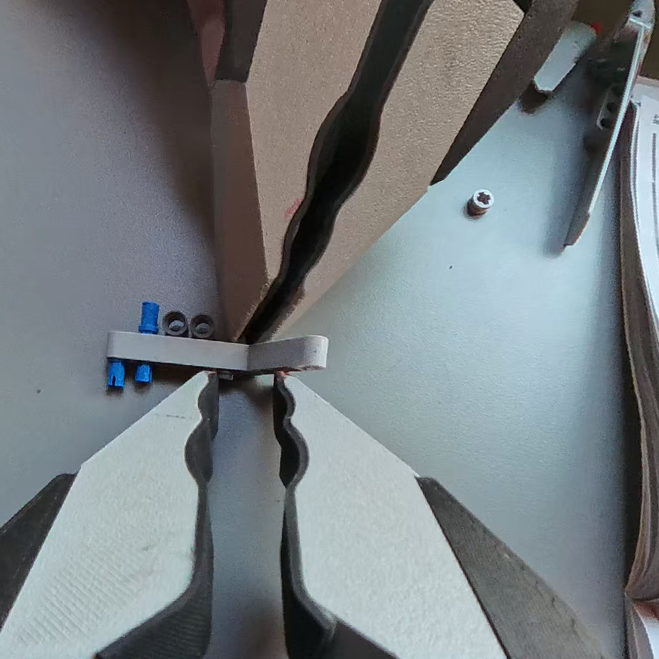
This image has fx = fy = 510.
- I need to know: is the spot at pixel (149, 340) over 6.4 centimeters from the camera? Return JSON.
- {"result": true}
